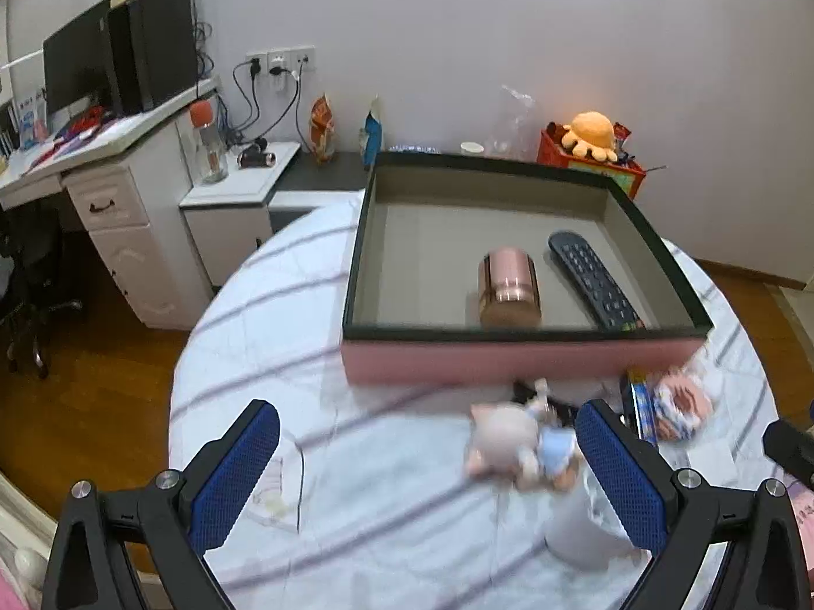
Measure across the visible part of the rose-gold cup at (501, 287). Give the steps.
Real span ≈ 4.2 cm
Endpoints: (479, 288), (537, 286)
Apparent span = √((537 − 479)² + (288 − 286)²) = 58 px
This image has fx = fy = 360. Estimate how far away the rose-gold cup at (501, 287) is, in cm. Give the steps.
Distance from the camera = focal length × real span ÷ apparent span = 360 × 4.2 ÷ 58 = 26.1 cm
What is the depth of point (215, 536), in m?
0.061
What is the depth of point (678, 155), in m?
1.099
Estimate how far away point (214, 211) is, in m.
0.888
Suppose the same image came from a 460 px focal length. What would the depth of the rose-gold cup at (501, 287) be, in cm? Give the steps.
Distance from the camera = focal length × real span ÷ apparent span = 460 × 4.2 ÷ 58 = 33.3 cm
